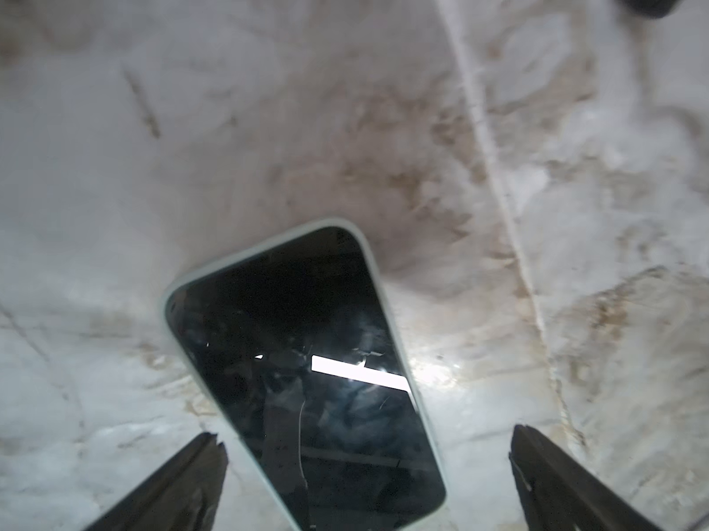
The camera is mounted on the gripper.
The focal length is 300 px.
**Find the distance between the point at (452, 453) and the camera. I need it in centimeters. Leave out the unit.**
15.1

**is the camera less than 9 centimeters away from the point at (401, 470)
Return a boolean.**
False

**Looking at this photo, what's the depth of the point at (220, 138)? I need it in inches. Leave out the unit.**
3.9

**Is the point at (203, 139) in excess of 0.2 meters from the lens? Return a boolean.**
False

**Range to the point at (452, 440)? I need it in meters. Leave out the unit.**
0.149

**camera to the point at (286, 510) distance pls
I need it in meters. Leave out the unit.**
0.138

